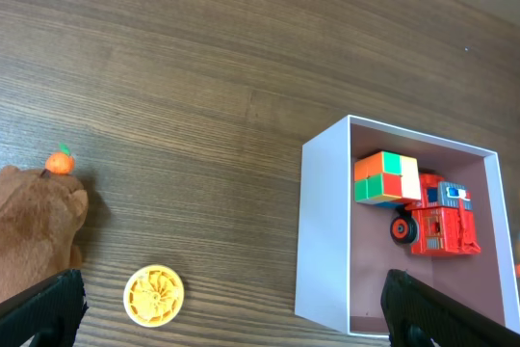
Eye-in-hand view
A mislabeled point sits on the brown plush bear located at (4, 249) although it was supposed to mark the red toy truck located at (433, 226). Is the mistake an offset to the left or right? left
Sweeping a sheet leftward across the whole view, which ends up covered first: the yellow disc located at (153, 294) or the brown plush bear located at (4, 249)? the yellow disc
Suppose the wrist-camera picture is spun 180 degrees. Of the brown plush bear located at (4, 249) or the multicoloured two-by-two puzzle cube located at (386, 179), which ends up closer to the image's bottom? the multicoloured two-by-two puzzle cube
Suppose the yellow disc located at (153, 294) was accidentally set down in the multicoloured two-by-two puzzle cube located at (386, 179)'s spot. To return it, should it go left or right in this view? left
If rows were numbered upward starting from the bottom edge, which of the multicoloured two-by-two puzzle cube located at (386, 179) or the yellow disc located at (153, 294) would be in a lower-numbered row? the yellow disc
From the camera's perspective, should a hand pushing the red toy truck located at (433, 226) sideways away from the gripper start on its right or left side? left
